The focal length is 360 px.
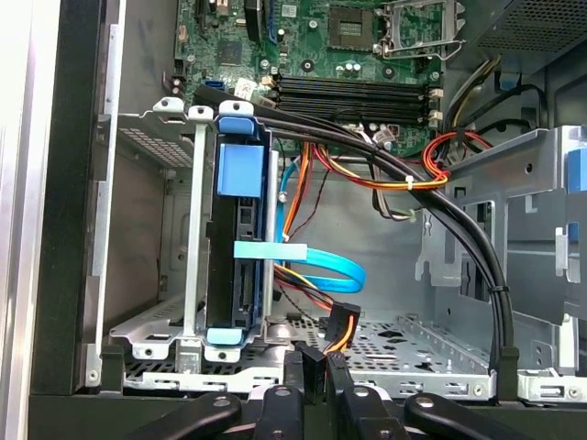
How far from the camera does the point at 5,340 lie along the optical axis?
324mm

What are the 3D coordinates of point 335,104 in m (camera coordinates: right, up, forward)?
(0.037, 0.107, 0.324)

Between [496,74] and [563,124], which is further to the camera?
[496,74]

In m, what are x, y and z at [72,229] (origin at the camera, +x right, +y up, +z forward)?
(-0.099, -0.003, 0.161)

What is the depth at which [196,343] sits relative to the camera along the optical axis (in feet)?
0.593

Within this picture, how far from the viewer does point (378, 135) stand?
1.037ft

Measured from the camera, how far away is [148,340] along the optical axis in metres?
0.183

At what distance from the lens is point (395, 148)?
1.081 feet

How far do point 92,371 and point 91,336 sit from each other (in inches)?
0.62

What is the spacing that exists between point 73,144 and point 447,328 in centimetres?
29.8

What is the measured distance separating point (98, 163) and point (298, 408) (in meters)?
0.140

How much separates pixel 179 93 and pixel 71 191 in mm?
184

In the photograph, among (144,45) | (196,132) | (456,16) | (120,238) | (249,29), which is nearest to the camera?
(196,132)

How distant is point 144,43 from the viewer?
25.7cm

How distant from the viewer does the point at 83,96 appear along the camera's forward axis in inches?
6.45

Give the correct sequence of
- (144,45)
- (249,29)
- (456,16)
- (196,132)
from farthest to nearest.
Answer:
(456,16) > (249,29) > (144,45) > (196,132)

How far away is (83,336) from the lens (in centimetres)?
16.5

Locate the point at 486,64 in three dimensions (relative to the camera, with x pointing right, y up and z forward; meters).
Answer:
(0.175, 0.145, 0.326)

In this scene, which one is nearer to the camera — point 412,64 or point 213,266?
point 213,266

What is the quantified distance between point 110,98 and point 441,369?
231 mm

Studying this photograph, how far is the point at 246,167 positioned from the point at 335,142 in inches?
4.08

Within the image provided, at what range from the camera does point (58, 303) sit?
6.28 inches
